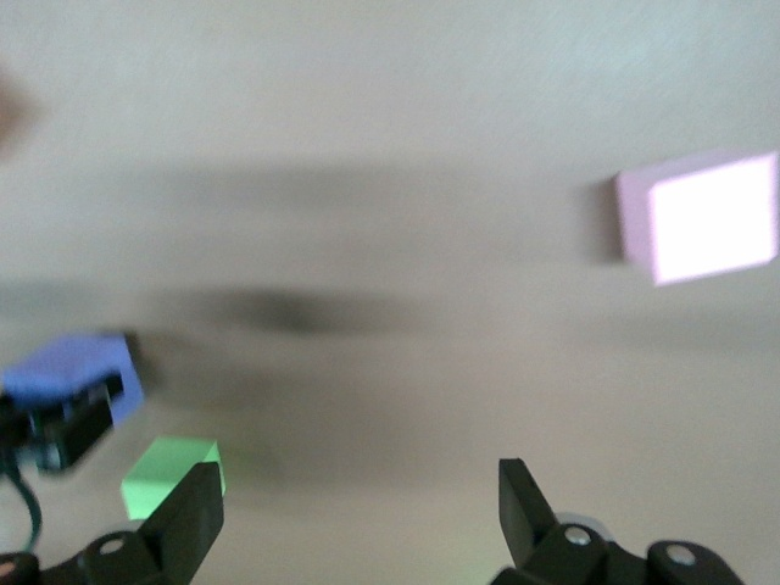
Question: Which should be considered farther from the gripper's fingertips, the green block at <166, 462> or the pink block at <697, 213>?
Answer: The green block

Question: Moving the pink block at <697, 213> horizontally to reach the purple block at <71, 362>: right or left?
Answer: Left

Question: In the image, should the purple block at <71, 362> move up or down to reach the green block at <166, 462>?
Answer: Down

